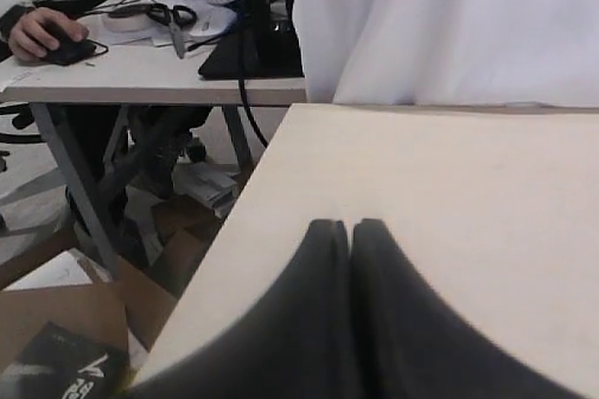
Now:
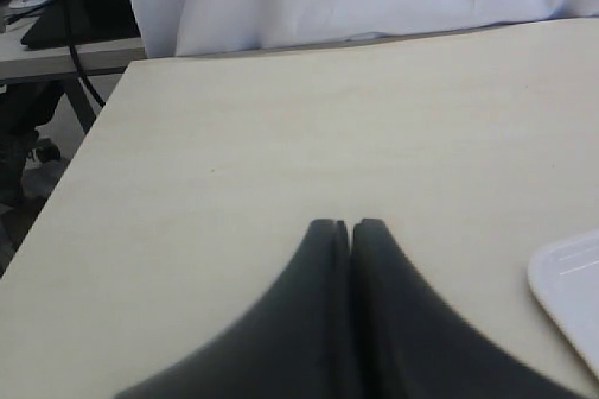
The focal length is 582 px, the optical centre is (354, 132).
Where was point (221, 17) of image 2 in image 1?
[382, 72]
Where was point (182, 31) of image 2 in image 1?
[342, 81]
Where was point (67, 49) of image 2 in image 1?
[236, 82]
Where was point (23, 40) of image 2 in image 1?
[200, 71]
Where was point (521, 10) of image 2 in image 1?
out of view
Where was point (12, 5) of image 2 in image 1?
[192, 32]
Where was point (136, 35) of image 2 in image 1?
[300, 76]
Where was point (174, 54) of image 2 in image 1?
[332, 100]
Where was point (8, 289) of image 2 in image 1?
[176, 333]
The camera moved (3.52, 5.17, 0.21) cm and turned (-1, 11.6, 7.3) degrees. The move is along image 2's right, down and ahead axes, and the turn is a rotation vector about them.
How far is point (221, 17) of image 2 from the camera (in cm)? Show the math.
In image 1: (382, 72)
Lens distortion: small
Without the rotation = (382, 72) rotated by (1, -11.6, -7.3) degrees = (255, 65)
Disparity in y = 65 - 17 = 48 px
Pixels from centre = 65 - 132 = -67 px
Depth = (focal length * move down - pixels from centre * move ahead) / disparity = (582 * 5.17 - (-67) * 0.21) / 48 = (3008.94 - (-14.07)) / 48 = 3023.01 / 48 = 63.0 cm
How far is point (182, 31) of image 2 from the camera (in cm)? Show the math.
In image 1: (342, 81)
Lens distortion: small
Without the rotation = (342, 81) rotated by (1, -11.6, -7.3) degrees = (215, 79)
Disparity in y = 79 - 31 = 48 px
Pixels from centre = 79 - 132 = -53 px
Depth = (focal length * move down - pixels from centre * move ahead) / disparity = (582 * 5.17 - (-53) * 0.21) / 48 = (3008.94 - (-11.13)) / 48 = 3020.07 / 48 = 62.9 cm
